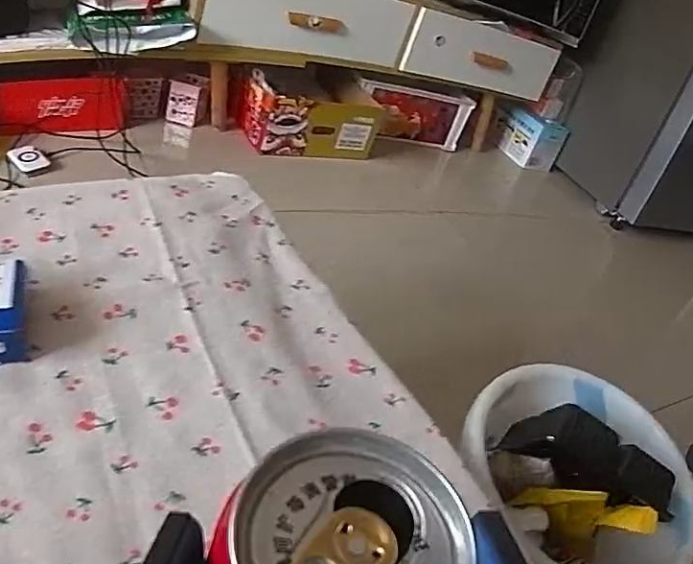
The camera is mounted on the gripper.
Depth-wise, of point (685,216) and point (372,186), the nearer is point (372,186).
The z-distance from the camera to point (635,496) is 334 mm.
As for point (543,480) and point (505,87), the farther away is point (505,87).
